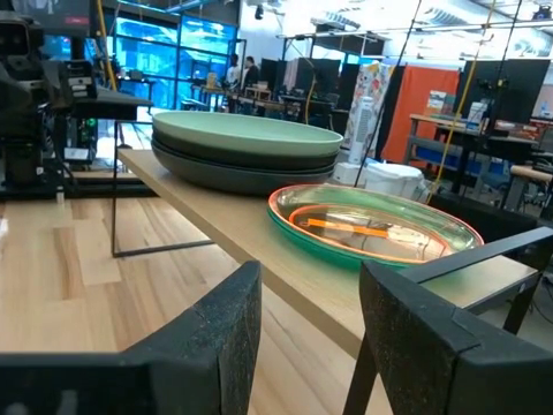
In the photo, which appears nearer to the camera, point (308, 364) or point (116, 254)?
point (308, 364)

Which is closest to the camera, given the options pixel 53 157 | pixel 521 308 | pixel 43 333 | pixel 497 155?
pixel 521 308

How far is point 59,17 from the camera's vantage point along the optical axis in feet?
3.27

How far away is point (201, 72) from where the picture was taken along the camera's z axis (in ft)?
16.42

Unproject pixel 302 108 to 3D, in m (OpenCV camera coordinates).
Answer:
(0.381, -1.438, 5.456)

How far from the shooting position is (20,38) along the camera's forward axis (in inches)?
19.15

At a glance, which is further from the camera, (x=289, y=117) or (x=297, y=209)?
(x=289, y=117)

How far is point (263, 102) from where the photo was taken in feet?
17.86

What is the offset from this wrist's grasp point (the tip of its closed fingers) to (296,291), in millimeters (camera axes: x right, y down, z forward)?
(0, 25, 90)

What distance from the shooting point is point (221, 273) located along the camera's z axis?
1.647 feet

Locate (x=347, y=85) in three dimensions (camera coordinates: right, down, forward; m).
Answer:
(1.053, -1.802, 5.528)

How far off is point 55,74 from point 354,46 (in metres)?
5.52

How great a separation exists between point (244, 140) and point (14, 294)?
11.79 inches

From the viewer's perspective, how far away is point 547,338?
6.529 feet

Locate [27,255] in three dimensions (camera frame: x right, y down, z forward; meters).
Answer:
(-0.311, 0.060, 0.464)

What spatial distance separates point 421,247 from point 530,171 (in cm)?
254.3

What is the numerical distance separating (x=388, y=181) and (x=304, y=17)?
334.6 centimetres

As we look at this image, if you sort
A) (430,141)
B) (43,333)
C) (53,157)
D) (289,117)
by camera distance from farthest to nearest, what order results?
1. (289,117)
2. (430,141)
3. (53,157)
4. (43,333)

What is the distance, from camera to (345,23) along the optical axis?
5.15 m

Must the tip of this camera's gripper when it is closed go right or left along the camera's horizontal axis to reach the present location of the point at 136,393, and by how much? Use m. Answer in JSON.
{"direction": "left", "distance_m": 0.024}

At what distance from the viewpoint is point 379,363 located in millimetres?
90

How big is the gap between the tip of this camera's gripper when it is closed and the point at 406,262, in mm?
121

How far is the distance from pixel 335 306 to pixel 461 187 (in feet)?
12.32

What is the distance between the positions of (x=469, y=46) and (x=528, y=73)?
112.87 inches

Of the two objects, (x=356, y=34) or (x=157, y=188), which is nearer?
(x=157, y=188)

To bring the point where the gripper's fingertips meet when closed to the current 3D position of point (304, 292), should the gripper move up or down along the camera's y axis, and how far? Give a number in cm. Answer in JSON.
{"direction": "down", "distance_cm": 2.6}

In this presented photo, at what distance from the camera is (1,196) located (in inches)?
23.67
